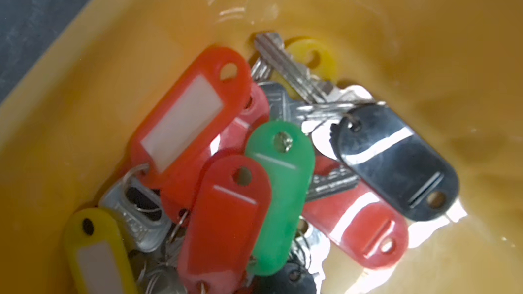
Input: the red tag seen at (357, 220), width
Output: about 2.1 centimetres
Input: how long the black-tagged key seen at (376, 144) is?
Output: about 4.6 centimetres
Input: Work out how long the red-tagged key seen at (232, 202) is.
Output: about 4.3 centimetres
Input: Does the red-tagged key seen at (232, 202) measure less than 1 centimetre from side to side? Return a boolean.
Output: false
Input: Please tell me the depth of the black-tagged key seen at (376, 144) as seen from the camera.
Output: about 11.2 centimetres
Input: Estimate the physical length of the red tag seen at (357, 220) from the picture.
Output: about 3.2 centimetres
